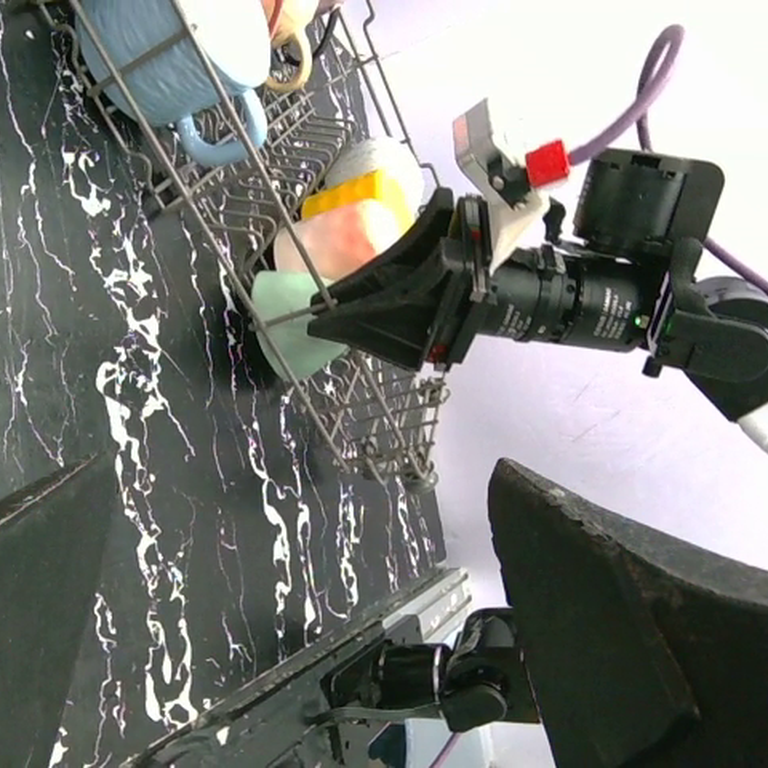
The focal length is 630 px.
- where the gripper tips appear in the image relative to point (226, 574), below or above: above
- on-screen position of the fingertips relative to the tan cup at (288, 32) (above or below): below
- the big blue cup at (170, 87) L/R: left
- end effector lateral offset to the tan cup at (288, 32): left by 15 millimetres
